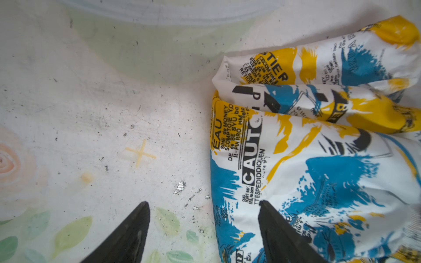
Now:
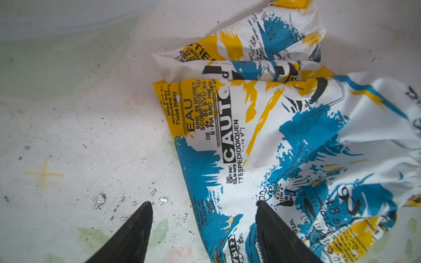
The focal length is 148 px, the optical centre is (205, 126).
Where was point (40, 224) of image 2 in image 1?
[128, 196]
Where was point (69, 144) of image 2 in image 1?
[167, 130]
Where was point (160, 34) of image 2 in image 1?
[270, 40]
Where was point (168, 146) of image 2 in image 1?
hidden
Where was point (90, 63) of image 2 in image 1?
[201, 57]
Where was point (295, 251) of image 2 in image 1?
on the gripper
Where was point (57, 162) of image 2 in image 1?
[153, 145]
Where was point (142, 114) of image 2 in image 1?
hidden
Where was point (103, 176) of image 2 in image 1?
[188, 166]
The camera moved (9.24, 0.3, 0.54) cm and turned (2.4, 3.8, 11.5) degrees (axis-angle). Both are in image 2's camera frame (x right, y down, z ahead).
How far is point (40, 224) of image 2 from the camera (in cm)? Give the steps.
In image 1: (128, 196)
Lens distortion: small, but non-square pixels can throw off triangulation
Depth by eye ≈ 15.8 cm
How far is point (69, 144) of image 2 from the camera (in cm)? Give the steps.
In image 1: (167, 130)
Lens distortion: small
Without the rotation = (167, 130) rotated by (-2.4, -3.8, -11.5) degrees = (159, 145)
Shift in x = 159 - 69 = 90 px
Pixels from centre = 159 - 205 = -46 px
Depth = (focal length * move right - pixels from centre * move ahead) / shift = (148 * 9.24 - (-46) * 0.54) / 90 = (1367.52 - (-24.84)) / 90 = 1392.36 / 90 = 15.5 cm
